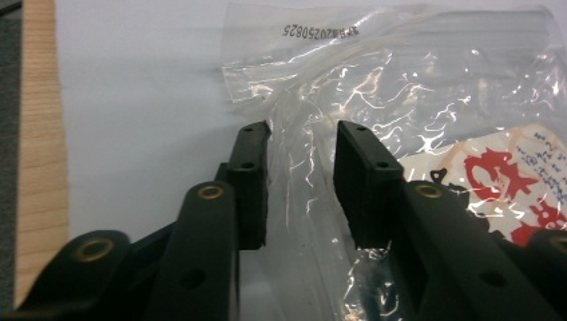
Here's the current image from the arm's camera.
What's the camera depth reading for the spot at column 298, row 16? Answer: around 0.14m
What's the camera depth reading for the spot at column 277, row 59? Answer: around 0.13m
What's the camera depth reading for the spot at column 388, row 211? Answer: around 0.08m
